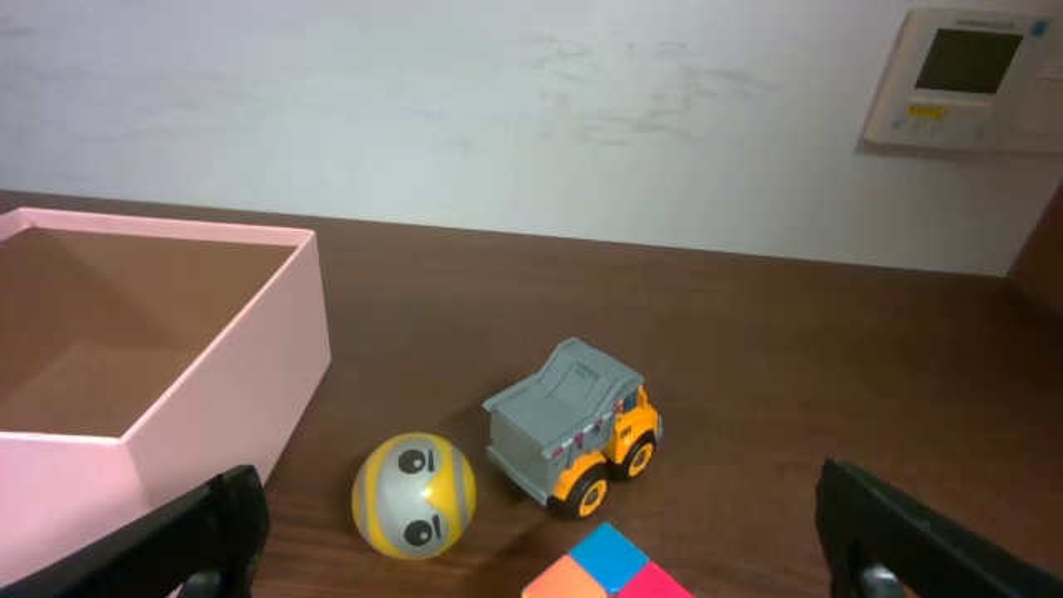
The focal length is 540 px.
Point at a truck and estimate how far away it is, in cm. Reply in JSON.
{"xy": [577, 424], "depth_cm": 26.3}
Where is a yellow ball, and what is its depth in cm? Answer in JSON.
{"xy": [416, 484], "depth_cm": 23.7}
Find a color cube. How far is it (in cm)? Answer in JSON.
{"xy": [603, 570], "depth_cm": 21.2}
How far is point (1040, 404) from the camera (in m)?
0.417
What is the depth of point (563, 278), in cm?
54.1
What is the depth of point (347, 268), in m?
0.522
